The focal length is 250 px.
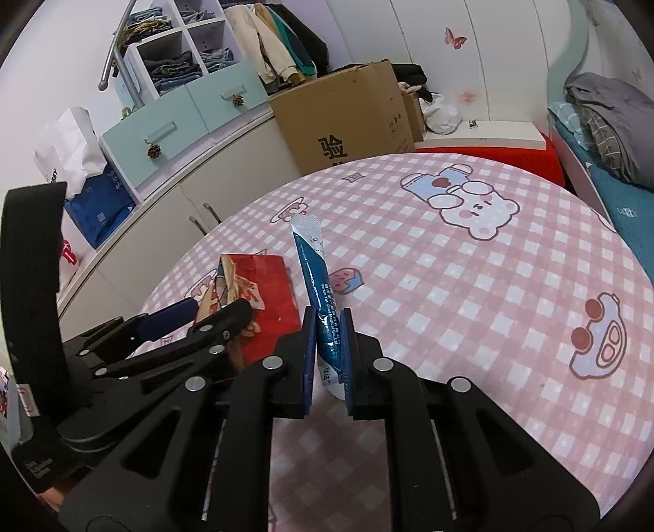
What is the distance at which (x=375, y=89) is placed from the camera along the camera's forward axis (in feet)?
2.42

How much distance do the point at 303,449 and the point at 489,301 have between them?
145 millimetres

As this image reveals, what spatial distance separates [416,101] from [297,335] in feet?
4.18

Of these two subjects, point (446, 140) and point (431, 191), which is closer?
point (431, 191)

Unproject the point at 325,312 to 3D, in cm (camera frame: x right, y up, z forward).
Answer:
(-0.1, -3.0, 12.3)

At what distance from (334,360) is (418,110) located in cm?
127.4

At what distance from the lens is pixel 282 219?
1.019 ft

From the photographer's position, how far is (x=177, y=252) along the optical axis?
2.374ft

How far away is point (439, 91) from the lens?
1114mm

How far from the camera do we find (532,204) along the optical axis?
0.17m

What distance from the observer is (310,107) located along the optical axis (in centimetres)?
84.4

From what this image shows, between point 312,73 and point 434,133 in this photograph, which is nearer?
point 312,73

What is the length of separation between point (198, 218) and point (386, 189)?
714 millimetres

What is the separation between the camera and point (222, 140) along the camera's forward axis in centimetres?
84.2

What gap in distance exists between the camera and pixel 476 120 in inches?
43.55

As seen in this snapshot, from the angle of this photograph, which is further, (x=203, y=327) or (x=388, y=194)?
(x=388, y=194)

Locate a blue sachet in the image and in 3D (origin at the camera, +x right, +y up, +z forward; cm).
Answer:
(316, 286), at (-0.6, -1.8, 13.0)

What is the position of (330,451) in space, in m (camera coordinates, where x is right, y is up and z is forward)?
(0.002, -0.109, 0.106)
